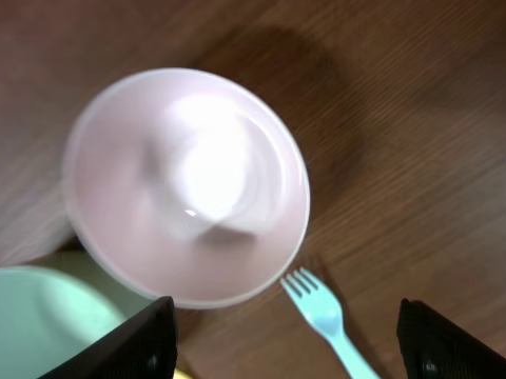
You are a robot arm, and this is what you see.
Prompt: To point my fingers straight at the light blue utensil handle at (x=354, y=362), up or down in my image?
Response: Down.

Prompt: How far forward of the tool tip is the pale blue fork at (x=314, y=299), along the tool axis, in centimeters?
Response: Around 10.6cm.

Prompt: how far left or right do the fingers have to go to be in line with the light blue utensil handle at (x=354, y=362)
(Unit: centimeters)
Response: Right by 4.0cm.

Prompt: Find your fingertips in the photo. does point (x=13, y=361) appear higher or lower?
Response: Lower.

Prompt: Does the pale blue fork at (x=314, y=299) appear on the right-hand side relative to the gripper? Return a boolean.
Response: True

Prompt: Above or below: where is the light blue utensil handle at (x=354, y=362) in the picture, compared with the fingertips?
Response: Below.

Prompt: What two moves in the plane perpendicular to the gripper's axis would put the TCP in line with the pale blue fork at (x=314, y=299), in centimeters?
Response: Right by 1.2cm and down by 9.2cm.

